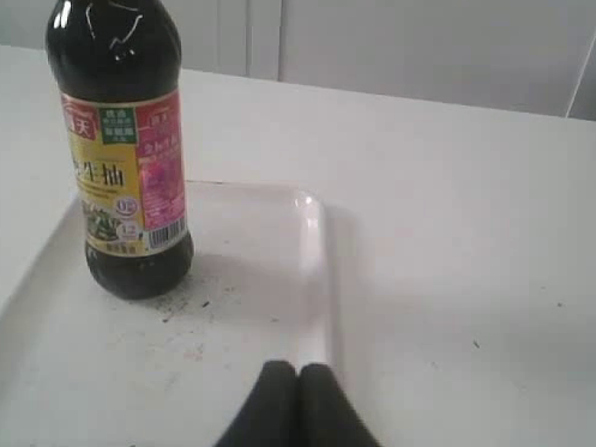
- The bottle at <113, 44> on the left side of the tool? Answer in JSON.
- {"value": true}
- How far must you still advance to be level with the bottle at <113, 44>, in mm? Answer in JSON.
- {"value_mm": 203}
